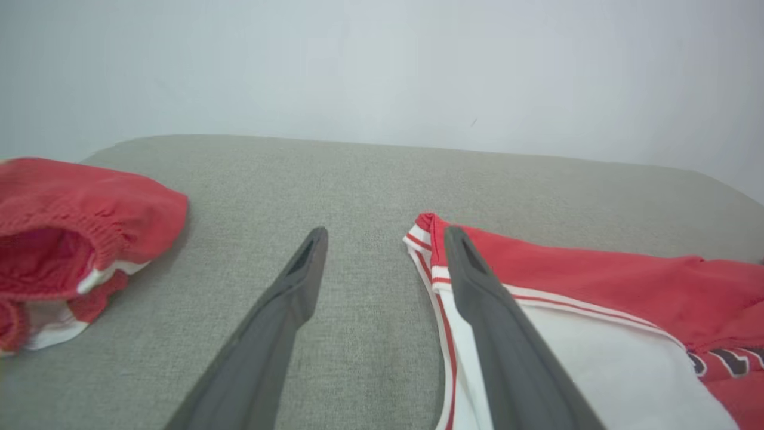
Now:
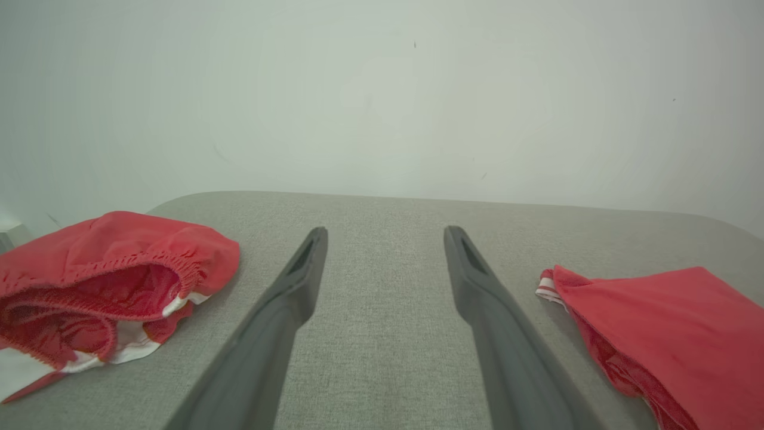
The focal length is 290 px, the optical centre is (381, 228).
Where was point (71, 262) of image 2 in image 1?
out of view
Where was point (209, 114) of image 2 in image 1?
[150, 39]
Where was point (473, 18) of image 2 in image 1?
out of view
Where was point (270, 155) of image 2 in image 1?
[229, 92]
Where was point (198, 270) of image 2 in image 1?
[121, 232]
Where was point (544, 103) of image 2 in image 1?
[545, 38]
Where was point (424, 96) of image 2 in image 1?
[410, 23]
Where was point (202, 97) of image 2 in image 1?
[139, 17]
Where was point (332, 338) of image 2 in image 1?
hidden
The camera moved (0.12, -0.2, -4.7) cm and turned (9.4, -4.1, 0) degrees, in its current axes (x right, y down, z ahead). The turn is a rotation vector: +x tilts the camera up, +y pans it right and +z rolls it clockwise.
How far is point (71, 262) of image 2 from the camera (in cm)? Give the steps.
Match in image 1: out of view, so can't triangulate
Estimated depth ~ 18.8 cm
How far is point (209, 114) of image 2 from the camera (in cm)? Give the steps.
Match in image 1: (150, 39)
Lens distortion: too large to triangulate
Estimated depth ~ 58.8 cm
